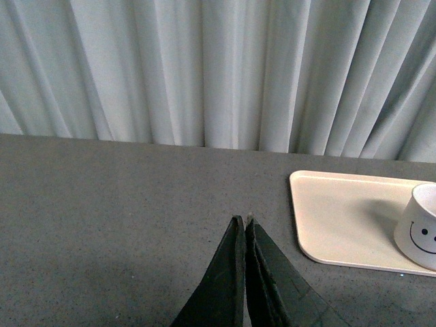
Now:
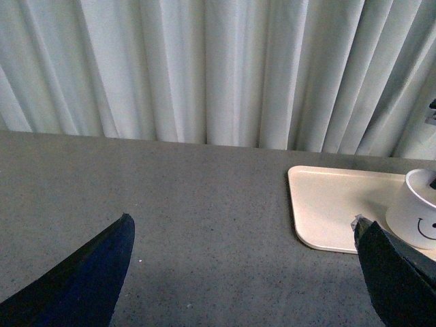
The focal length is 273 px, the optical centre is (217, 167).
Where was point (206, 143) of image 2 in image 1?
[203, 145]
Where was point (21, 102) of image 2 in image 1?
[11, 104]
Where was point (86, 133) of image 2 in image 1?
[79, 135]
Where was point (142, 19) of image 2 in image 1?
[135, 16]
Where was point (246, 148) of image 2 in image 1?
[246, 152]
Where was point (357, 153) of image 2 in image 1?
[361, 156]
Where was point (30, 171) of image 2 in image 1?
[19, 177]
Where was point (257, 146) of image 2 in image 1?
[257, 148]
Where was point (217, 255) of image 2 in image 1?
hidden
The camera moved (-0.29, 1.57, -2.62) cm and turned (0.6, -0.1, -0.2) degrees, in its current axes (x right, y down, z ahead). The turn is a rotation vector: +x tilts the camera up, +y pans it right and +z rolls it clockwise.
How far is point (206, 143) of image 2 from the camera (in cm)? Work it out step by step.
Same point in image 1: (203, 145)
Lens distortion: small
Without the rotation = (203, 145) rotated by (-0.6, 0.1, 0.2) degrees = (204, 148)
Disparity in y = 148 − 143 = 5 px, too small to triangulate
Depth by eye ≈ 71.6 cm
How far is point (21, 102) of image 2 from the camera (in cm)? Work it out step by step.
Same point in image 1: (11, 104)
Lens distortion: small
Without the rotation = (11, 104) rotated by (-0.6, 0.1, 0.2) degrees = (12, 106)
Disparity in x = 12 − 21 = -9 px, too small to triangulate
Depth by eye ≈ 68.5 cm
